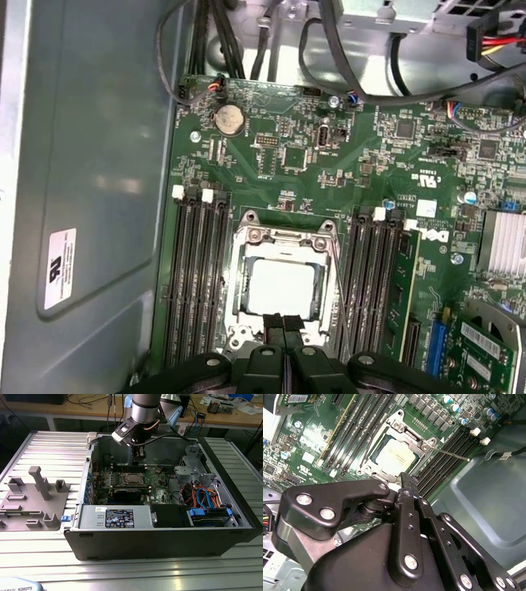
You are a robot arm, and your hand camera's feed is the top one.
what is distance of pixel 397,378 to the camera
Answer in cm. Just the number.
9.7
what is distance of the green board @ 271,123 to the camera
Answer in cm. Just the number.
23.2
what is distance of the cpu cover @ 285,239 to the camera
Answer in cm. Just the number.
22.9
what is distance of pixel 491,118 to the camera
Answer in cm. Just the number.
22.5
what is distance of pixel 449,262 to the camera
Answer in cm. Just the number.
22.9
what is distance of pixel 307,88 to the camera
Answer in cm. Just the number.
22.6
